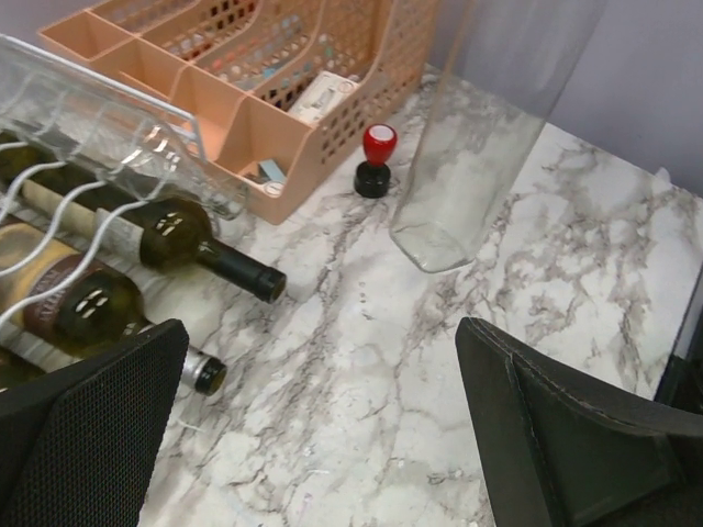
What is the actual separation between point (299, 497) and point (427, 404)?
0.420 ft

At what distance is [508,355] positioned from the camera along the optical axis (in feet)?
0.362

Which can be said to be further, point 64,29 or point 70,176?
point 64,29

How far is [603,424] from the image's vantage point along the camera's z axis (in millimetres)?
71

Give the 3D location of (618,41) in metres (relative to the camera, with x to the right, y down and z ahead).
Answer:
(0.323, -0.269, 0.578)

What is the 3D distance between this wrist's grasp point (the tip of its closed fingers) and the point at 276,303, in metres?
0.300

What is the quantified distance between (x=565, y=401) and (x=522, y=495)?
3.1 cm

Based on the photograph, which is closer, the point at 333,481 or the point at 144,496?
the point at 144,496

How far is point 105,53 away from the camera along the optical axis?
0.496 m

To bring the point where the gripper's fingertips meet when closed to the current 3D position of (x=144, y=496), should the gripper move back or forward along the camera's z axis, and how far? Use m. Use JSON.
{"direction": "back", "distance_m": 0.031}

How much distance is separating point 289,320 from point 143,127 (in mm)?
201

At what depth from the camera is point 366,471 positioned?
36.6cm

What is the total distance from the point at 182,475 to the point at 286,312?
15.8 cm

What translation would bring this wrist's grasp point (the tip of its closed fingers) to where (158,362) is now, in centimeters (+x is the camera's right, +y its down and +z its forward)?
(-4.2, 0.6, -2.3)

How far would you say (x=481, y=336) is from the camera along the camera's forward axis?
0.128 metres

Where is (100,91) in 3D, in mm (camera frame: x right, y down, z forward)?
(-200, -137, 375)

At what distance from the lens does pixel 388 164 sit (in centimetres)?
56.5

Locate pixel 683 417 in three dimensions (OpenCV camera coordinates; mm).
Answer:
(53, 25, 76)

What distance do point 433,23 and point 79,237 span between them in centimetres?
46.9

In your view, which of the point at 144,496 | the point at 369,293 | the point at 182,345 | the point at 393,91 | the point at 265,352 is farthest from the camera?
the point at 393,91

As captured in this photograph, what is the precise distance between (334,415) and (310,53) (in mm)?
392

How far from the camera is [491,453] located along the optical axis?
0.119 metres

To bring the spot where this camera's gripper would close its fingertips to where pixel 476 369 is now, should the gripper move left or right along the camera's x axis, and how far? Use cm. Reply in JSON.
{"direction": "right", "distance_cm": 4.5}

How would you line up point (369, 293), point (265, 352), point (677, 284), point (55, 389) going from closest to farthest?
point (55, 389) → point (265, 352) → point (369, 293) → point (677, 284)

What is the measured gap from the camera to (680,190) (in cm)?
58.7

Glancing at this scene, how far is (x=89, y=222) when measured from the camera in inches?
14.62

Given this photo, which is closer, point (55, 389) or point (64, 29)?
point (55, 389)
